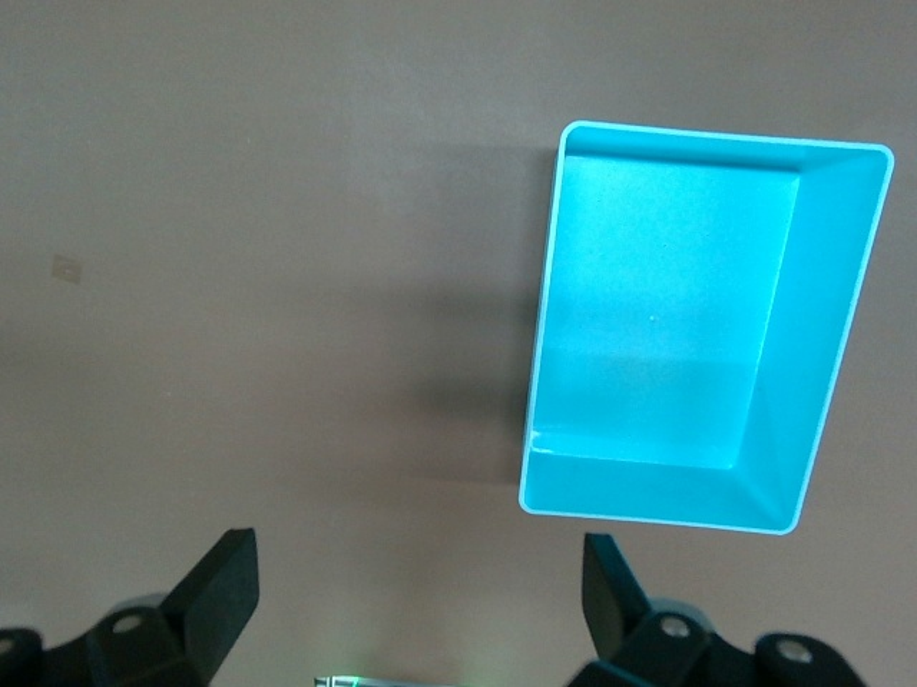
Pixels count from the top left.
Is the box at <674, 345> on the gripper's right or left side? To center on the box at <674, 345>, the arm must translate right.
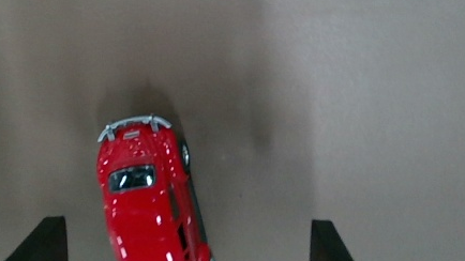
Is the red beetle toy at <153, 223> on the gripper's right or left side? To center on the red beetle toy at <153, 223>, the arm must translate left.
